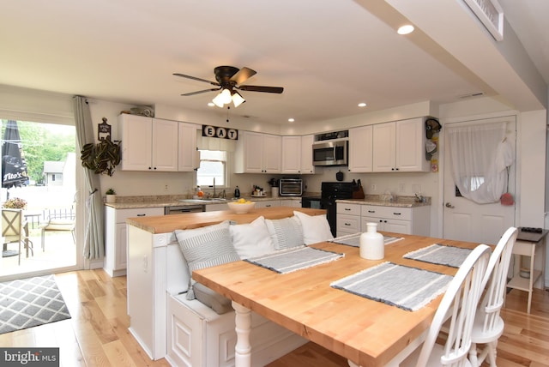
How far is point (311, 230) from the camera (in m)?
2.594
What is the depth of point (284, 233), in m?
2.445
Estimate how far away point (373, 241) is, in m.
1.800
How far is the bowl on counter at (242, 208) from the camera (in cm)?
277.7
